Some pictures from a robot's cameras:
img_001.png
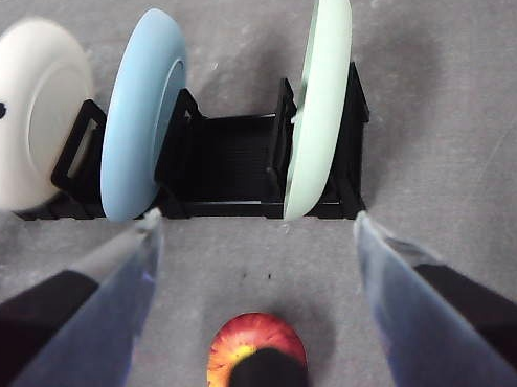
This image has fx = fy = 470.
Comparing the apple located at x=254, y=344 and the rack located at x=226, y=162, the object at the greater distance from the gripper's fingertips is the rack.
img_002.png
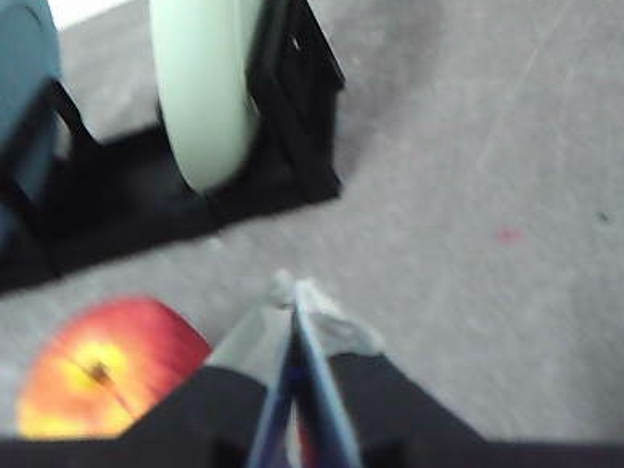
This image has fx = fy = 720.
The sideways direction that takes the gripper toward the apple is left.
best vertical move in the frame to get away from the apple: up
